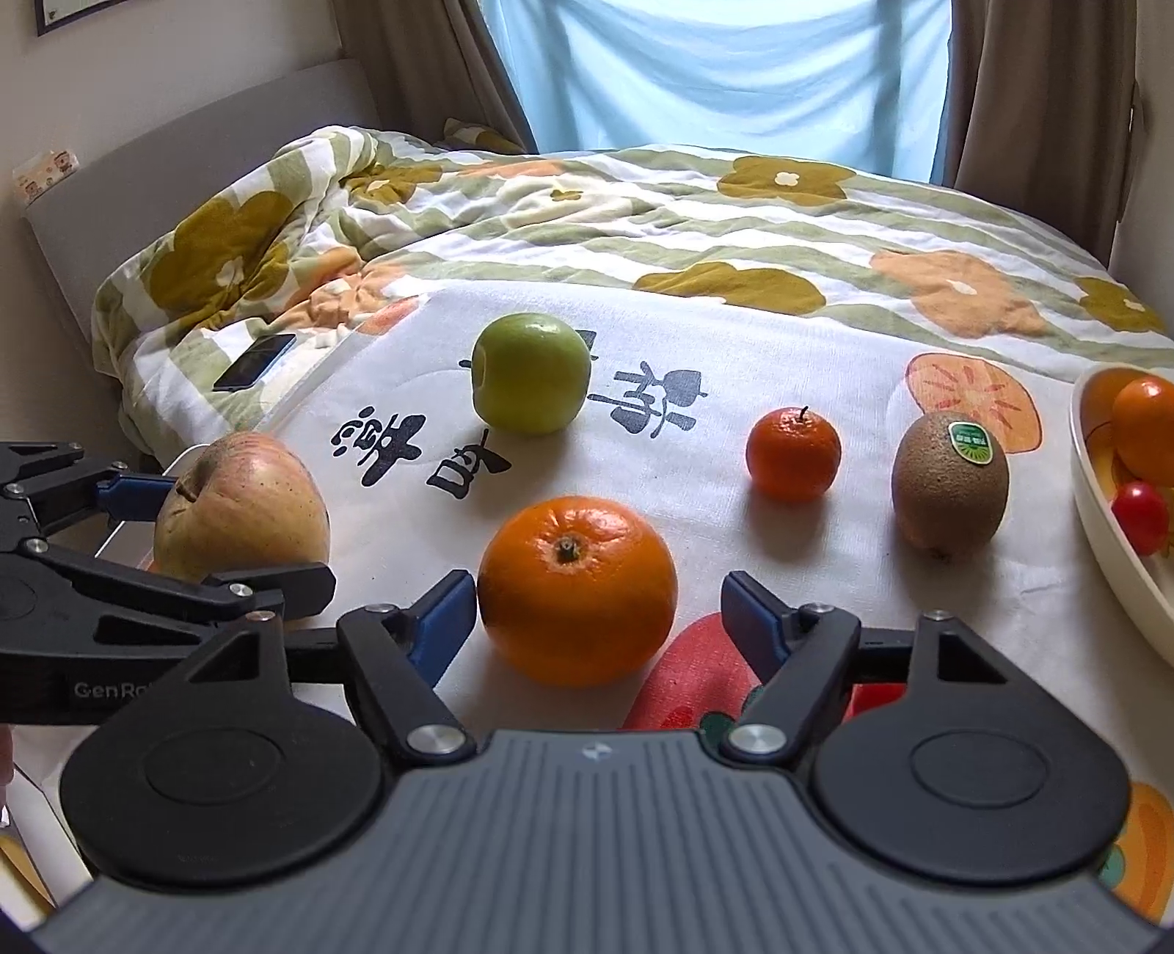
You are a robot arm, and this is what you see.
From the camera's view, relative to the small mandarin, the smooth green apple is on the left.
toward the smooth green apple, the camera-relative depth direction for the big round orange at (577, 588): farther
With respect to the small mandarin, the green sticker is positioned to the right in the frame.
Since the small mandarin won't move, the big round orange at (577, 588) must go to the right in the image to meet it.
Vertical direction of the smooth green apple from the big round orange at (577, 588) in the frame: up
